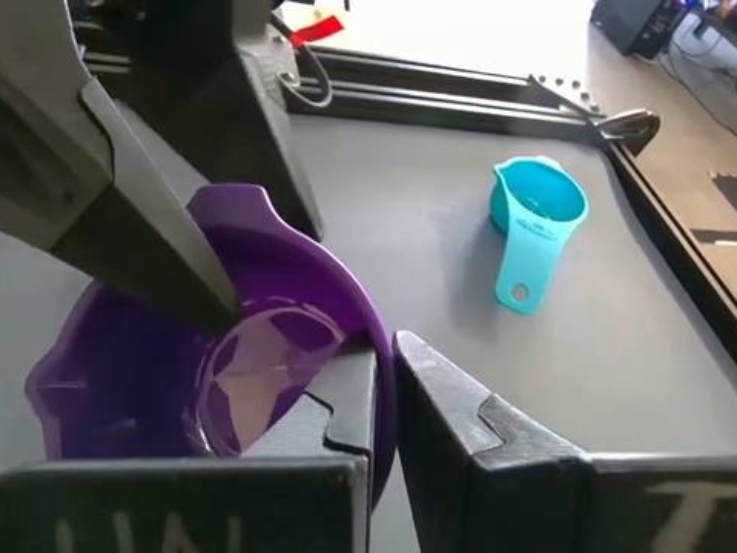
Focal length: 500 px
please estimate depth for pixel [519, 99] roughly 47.5cm
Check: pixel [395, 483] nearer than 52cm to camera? yes
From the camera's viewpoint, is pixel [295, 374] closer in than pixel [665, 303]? yes
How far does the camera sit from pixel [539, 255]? roughly 31.2cm
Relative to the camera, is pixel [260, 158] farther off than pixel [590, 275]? no
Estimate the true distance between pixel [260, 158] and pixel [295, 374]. roughly 5.8cm
